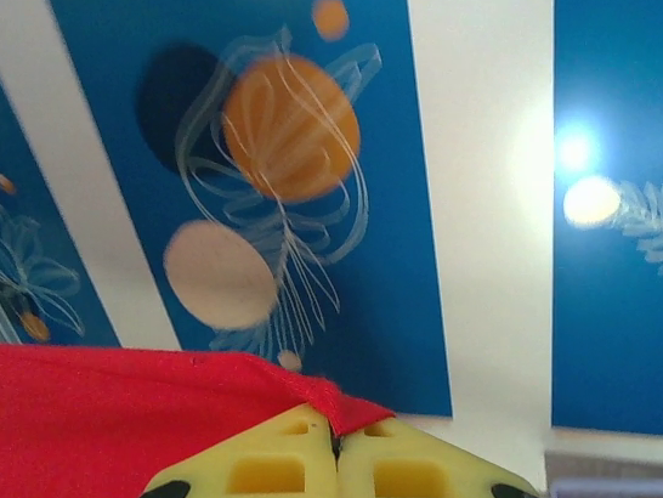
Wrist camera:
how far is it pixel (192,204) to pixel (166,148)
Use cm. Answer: Looks like 7.6 centimeters.
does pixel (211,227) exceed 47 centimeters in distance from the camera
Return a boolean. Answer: true
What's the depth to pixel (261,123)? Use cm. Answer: About 54.4 centimeters.
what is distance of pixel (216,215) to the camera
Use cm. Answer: About 62.0 centimeters.
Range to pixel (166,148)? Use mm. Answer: Estimated at 598 millimeters.
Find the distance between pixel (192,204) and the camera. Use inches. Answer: I'd estimate 24.6 inches.
